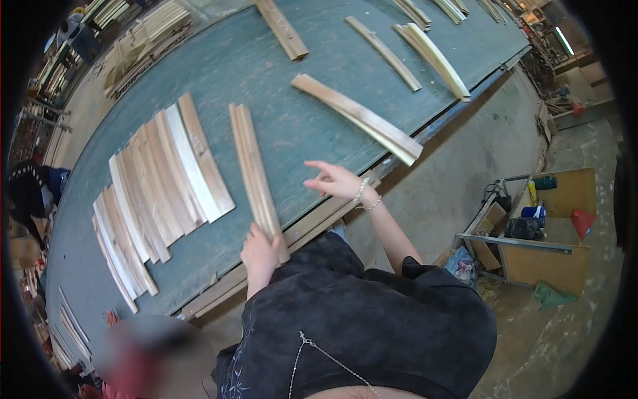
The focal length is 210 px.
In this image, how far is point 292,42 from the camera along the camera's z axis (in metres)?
0.503

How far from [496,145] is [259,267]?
2.513 metres

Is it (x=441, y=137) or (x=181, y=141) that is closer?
(x=181, y=141)

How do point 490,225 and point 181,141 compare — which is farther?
point 490,225

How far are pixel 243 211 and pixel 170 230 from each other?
0.240 m

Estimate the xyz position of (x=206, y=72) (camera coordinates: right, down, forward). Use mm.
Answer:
(-383, -436, 513)

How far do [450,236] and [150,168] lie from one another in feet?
6.302

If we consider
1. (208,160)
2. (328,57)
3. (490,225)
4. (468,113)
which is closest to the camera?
(208,160)

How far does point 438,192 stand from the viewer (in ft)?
4.661

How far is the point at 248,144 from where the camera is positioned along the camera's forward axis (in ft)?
1.538

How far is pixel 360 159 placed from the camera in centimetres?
53.1

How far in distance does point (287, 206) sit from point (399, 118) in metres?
0.427

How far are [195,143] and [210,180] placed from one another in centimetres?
12.3

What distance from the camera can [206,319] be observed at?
1407 millimetres

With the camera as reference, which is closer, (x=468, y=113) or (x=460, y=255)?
(x=460, y=255)

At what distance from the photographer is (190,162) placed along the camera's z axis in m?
0.491

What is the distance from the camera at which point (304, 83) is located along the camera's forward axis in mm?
521

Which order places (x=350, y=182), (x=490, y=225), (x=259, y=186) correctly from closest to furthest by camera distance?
1. (x=350, y=182)
2. (x=259, y=186)
3. (x=490, y=225)

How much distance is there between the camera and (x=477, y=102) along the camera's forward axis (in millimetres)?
1561

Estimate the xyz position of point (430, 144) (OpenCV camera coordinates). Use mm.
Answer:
(907, -463, 1441)

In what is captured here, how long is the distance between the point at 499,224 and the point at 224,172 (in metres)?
1.892

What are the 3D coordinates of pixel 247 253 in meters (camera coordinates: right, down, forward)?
(-0.139, 0.100, 0.371)

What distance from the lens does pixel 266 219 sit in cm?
44.3
